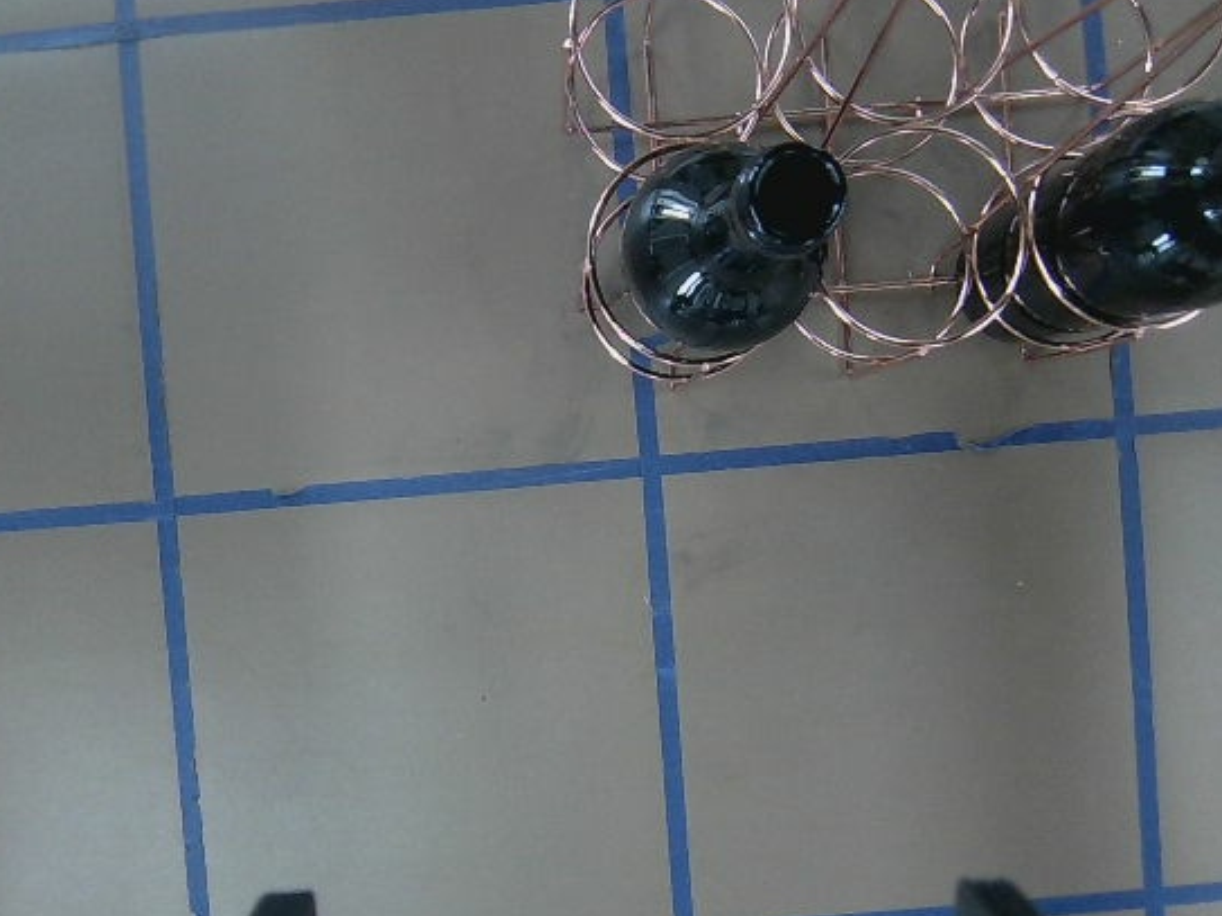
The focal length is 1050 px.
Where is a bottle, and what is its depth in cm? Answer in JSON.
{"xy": [730, 226], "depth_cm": 29.3}
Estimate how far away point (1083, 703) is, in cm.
52.3
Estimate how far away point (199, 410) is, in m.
0.522
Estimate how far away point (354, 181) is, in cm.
51.8
